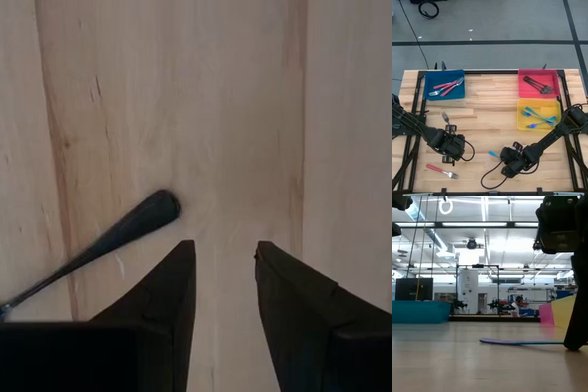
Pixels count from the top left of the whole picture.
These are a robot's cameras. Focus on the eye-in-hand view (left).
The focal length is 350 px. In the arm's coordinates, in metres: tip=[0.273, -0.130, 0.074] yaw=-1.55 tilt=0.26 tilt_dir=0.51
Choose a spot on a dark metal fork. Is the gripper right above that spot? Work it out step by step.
Dark metal fork: pixel (85, 259)
Going straight down, the gripper lands at: (239, 215)
Gap right in the image ≈ -0.091 m
Gap up in the image ≈ -0.028 m
Image right, in the arm's axes = (cos(yaw), sin(yaw)) = (cos(-1.55), sin(-1.55)) = (0.021, -1.000)
Image up, in the arm's axes = (-sin(yaw), cos(yaw)) = (1.000, 0.021)
Move = gap right × image right + gap up × image up = -0.091 × (0.021, -1.000) + (-0.028) × (1.000, 0.021) = (-0.030, 0.090) m
Goal = tip + move = (0.273, -0.130) + (-0.030, 0.090) = (0.243, -0.040) m
Length of the move = √((-0.030)² + 0.090²) = 0.095 m
Lined up (within 0.02 m)? 0.095 ≥ 0.02, so no
